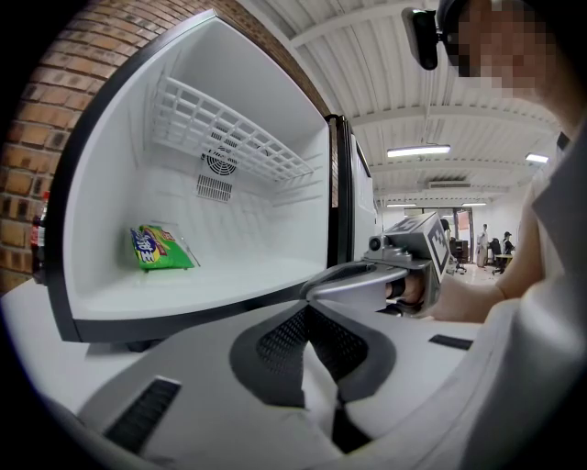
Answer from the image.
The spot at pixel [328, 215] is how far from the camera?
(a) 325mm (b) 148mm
(a)

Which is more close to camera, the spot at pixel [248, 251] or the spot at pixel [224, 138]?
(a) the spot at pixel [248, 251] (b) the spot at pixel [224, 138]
(b)

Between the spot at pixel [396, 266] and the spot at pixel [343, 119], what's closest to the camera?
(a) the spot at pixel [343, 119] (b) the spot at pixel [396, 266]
(b)

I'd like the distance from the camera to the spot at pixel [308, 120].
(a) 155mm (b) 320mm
(b)

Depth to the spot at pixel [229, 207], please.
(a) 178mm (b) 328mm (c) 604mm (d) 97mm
(b)

